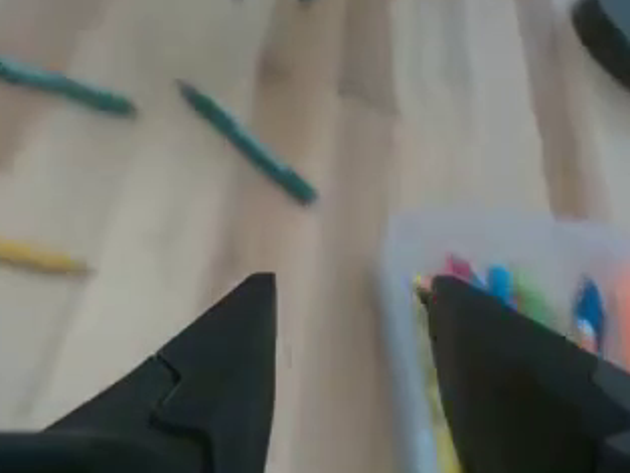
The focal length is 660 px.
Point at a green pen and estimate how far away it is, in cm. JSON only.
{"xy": [276, 170], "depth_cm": 31.1}
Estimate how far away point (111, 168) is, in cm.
28.5
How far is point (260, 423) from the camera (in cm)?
8.6
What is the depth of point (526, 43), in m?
0.46
